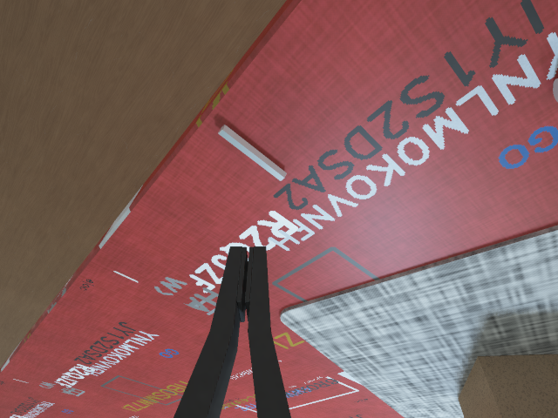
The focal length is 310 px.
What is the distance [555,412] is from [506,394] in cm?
3.1

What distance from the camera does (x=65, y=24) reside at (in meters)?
0.83

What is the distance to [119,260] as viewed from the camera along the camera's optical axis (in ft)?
0.70

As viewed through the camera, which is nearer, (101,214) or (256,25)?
(256,25)

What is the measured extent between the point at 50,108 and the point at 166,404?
1010 millimetres

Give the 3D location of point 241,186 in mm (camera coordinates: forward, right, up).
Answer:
(164, -20, 12)

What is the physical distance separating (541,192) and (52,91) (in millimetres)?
1214

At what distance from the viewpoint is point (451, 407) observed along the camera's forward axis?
36.8cm

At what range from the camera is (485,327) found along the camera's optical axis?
9.45 inches

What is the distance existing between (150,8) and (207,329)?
0.85 m

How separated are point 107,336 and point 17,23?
0.99 m

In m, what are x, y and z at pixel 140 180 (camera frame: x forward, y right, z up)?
(1.184, -0.527, 0.108)

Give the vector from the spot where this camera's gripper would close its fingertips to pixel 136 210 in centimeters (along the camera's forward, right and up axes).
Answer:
(7.6, -7.3, 1.6)

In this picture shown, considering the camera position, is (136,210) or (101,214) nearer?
(136,210)

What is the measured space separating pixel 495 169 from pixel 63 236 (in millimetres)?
1701

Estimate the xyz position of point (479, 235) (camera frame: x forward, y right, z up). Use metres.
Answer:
(0.178, 0.115, -0.015)

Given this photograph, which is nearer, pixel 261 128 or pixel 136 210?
pixel 261 128

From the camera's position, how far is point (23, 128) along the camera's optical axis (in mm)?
1059

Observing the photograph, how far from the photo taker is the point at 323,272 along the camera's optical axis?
209mm

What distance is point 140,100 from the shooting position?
0.97 m

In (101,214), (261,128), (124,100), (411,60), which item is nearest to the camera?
(411,60)

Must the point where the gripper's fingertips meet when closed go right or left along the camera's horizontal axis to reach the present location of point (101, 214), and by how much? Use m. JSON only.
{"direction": "left", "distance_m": 0.746}

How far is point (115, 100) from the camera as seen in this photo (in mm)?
972

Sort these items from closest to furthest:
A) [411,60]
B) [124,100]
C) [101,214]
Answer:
1. [411,60]
2. [124,100]
3. [101,214]

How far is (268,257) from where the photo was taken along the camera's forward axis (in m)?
0.20

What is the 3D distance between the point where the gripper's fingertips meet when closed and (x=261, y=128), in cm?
6.4
